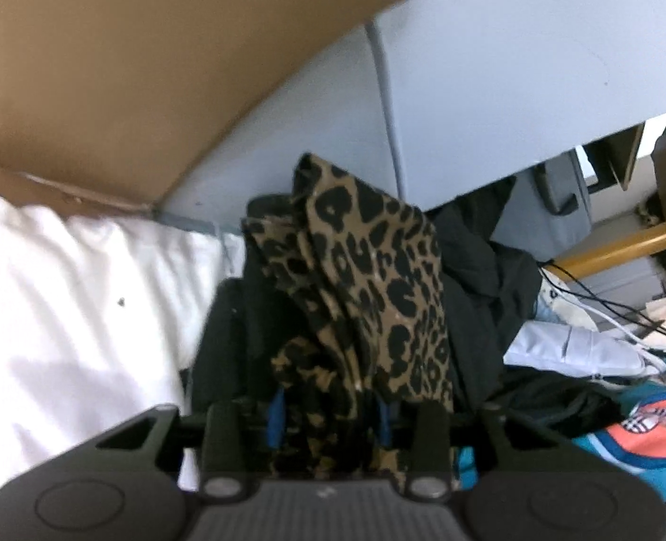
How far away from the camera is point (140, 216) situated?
197 millimetres

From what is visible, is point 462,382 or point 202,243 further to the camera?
point 462,382

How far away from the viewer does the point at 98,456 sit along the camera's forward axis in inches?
2.24

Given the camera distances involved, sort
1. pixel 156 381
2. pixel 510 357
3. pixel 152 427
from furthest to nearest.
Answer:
1. pixel 510 357
2. pixel 156 381
3. pixel 152 427

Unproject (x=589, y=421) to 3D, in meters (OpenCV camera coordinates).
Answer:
(0.252, 0.140, 0.249)

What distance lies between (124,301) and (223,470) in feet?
0.39

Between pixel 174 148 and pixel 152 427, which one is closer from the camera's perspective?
pixel 152 427

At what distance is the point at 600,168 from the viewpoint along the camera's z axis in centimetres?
53.8

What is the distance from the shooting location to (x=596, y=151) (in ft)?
1.68

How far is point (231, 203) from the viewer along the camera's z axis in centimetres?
22.8

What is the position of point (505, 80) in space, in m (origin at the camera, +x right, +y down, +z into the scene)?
(0.109, -0.122, 0.179)

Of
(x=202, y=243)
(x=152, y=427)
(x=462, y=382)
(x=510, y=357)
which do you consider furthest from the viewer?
(x=510, y=357)

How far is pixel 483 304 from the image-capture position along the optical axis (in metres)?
0.39

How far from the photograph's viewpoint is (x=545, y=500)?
0.04 m

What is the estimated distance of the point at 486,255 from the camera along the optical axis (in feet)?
1.22

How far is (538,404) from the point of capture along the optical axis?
0.31 m

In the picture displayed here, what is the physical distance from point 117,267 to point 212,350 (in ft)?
0.21

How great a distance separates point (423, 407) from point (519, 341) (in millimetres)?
514

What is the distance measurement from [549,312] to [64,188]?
958 millimetres

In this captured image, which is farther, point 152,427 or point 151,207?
point 151,207

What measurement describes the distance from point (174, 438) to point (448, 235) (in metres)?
0.30

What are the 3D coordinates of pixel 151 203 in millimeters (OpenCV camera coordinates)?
(-112, -43, 195)

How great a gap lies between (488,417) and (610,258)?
131.7 cm
